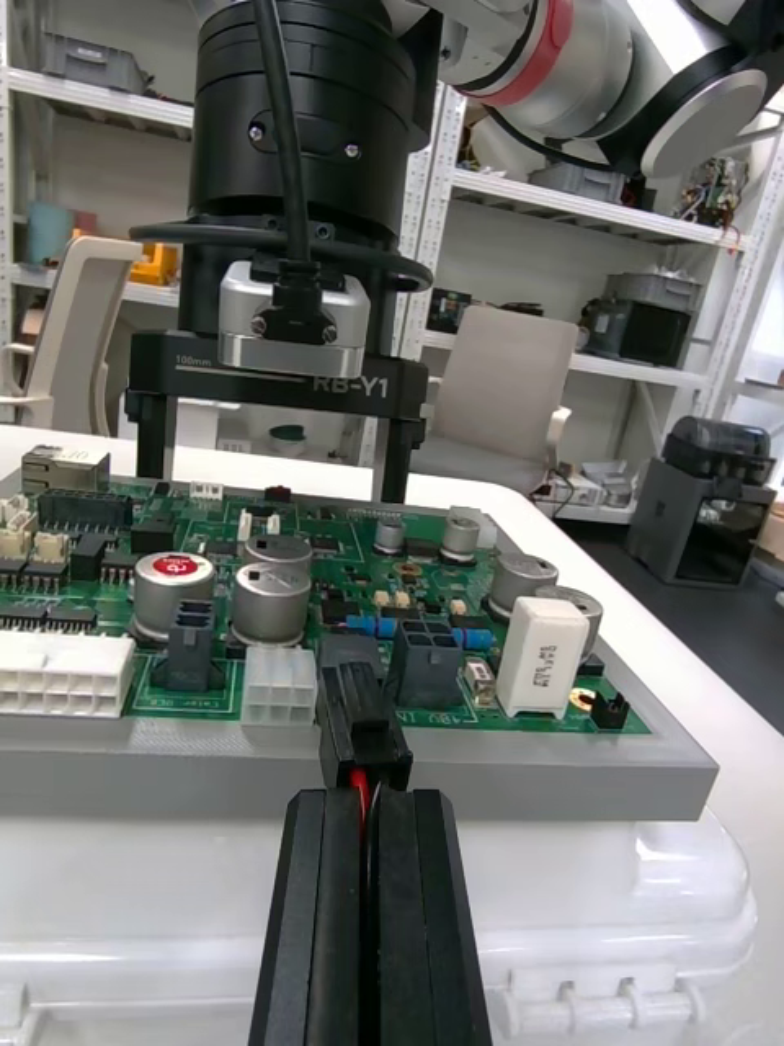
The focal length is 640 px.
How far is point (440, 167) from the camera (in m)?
2.086
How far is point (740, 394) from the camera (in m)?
2.968
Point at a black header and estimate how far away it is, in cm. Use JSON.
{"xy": [422, 662], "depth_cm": 13.5}
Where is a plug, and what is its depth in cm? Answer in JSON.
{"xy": [363, 736], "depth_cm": 10.9}
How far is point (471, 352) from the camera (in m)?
2.125
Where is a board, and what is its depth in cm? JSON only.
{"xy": [209, 706], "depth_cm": 12.8}
